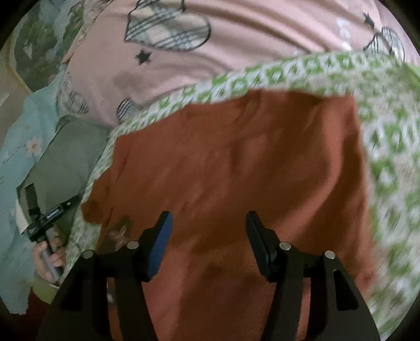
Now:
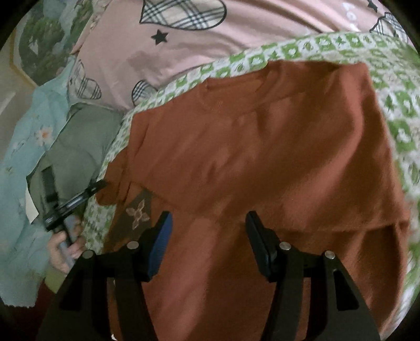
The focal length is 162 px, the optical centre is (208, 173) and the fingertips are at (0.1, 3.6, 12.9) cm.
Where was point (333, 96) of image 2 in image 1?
[313, 134]
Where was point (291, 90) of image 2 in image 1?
[268, 125]
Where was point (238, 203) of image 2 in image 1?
[207, 242]
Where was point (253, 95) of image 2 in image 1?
[231, 125]
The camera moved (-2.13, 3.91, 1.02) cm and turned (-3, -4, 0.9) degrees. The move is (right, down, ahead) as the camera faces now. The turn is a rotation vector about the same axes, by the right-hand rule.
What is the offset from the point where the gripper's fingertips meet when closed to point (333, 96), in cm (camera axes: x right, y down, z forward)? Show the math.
In image 1: (313, 134)
Lens distortion: too large to triangulate
Estimated depth ≈ 13.3 cm
Right of the camera ≈ 15.0 cm
Down from the camera ≈ -9.2 cm
Offset = (right, down, depth) − fingertips = (15.0, -9.2, 13.3) − (0.1, 3.6, 12.9) = (14.9, -12.8, 0.4) cm
Would closing now pinch that exact spot? no
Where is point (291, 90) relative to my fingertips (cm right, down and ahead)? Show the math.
In image 1: (268, 125)
Lens distortion: too large to triangulate
Estimated depth ≈ 18.7 cm
Right of the camera ≈ 11.9 cm
Down from the camera ≈ -11.9 cm
Offset = (right, down, depth) − fingertips = (11.9, -11.9, 18.7) − (0.1, 3.6, 12.9) = (11.8, -15.5, 5.8) cm
Would closing now pinch that exact spot? no
